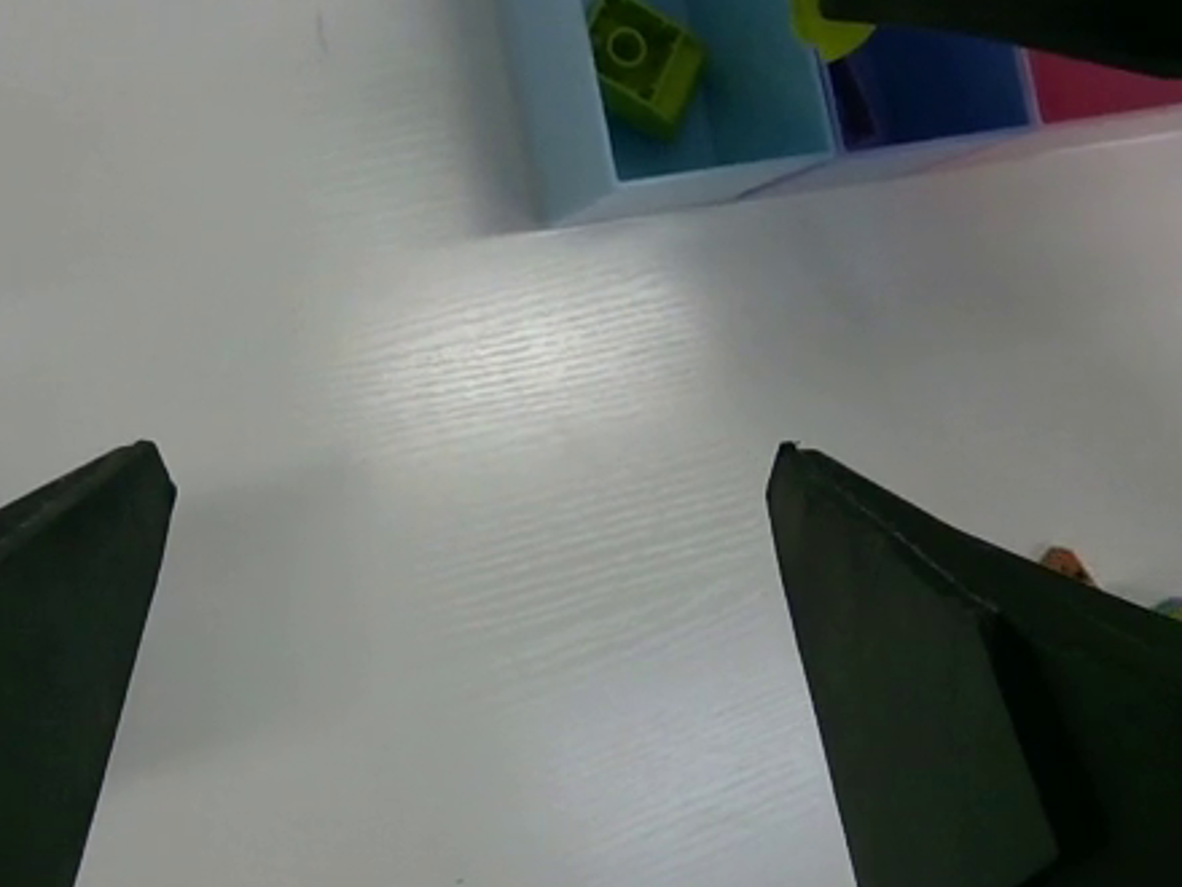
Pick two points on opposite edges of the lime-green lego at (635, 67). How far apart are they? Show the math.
Real size ≈ 3.8 cm
Edges: (615, 117), (659, 13)
Apparent size = √((659 − 615)² + (117 − 13)²) = 113 px
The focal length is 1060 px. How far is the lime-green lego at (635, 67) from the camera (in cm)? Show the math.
Depth = focal length × real size / apparent size = 1060 × 3.8 / 113 = 35.6 cm
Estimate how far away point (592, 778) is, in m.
0.354
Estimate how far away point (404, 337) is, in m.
0.348
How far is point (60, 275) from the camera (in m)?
0.322
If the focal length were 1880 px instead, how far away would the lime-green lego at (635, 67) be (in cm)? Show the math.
Depth = focal length × real size / apparent size = 1880 × 3.8 / 113 = 63.2 cm
